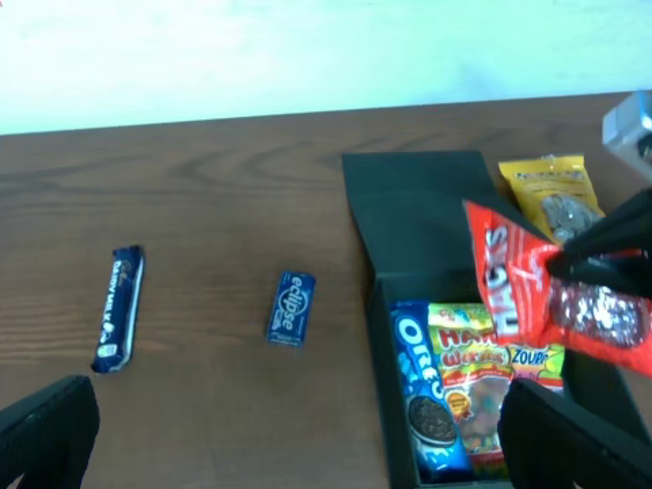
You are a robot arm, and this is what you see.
left or right to line up w/ the blue Cadbury Dairy Milk bar at pixel (127, 269)?
Left

Given the gripper's current pointing direction, how far ahead of the fingertips is the blue Cadbury Dairy Milk bar at pixel (127, 269)? Round it.
35 cm

